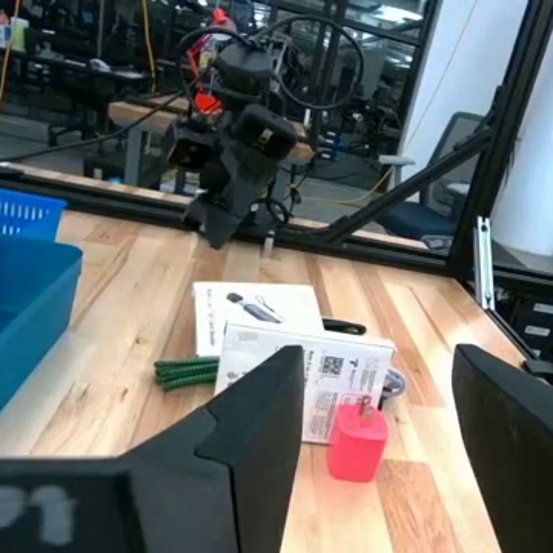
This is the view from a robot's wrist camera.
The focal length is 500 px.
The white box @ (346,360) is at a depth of 33 cm.
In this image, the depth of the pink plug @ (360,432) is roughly 32 cm.
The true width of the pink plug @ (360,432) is 3 cm.
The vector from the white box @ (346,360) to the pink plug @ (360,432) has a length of 5 cm.
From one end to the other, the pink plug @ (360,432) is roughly 5 cm.
